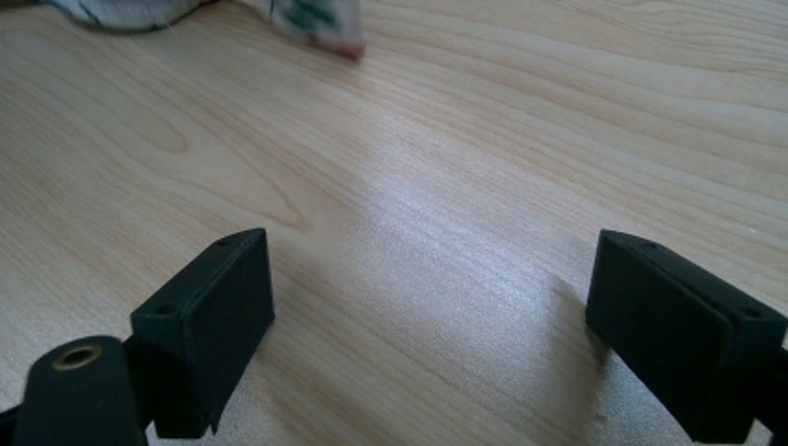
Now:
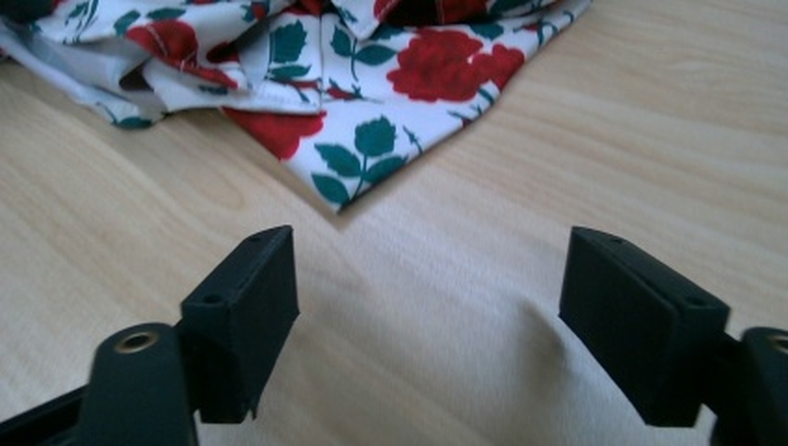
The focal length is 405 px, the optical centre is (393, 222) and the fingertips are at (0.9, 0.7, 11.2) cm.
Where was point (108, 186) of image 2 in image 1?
[49, 134]
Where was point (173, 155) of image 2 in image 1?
[118, 103]
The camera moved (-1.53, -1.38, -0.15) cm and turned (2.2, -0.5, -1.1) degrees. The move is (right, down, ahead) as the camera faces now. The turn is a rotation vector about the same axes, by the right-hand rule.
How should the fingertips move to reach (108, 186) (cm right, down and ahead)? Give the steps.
Same point in image 1: (49, 134)
Lens distortion: small
With the camera's turn undone = (49, 134) rotated by (-2.2, 0.5, 1.1) degrees = (59, 144)
Shift in x = 59 - 108 = -49 px
Pixels from centre = 59 - 393 = -334 px
Depth = (focal length · move right - pixels from centre · move ahead) / shift = (405 · (-1.53) - (-334) · (-0.15)) / (-49) = (-619.65 - 50.1) / (-49) = -669.75 / (-49) = 13.7 cm
Right of the camera = (x - centre x) · depth / focal length = (108 - 393) · 13.7 / 405 = -9.6 cm
Down from the camera = (y - centre y) · depth / focal length = (186 - 222) · 13.7 / 405 = -1.2 cm
Offset = (right, down, depth) - fingertips = (-9.6, -1.2, 13.7) - (0.9, 0.7, 11.2) = (-10.5, -1.9, 2.5) cm
Between the fingers? no
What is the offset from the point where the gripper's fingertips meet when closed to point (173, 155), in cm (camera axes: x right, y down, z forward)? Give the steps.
Same point in image 1: (118, 103)
Lens distortion: small
With the camera's turn undone = (118, 103) rotated by (-2.2, 0.5, 1.1) degrees = (128, 115)
Shift in x = 128 - 173 = -45 px
Pixels from centre = 128 - 393 = -265 px
Depth = (focal length · move right - pixels from centre · move ahead) / shift = (405 · (-1.53) - (-265) · (-0.15)) / (-45) = (-619.65 - 39.75) / (-45) = -659.4 / (-45) = 14.7 cm
Right of the camera = (x - centre x) · depth / focal length = (173 - 393) · 14.7 / 405 = -8.0 cm
Down from the camera = (y - centre y) · depth / focal length = (155 - 222) · 14.7 / 405 = -2.4 cm
Offset = (right, down, depth) - fingertips = (-8.0, -2.4, 14.7) - (0.9, 0.7, 11.2) = (-8.9, -3.1, 3.5) cm
Between the fingers? no
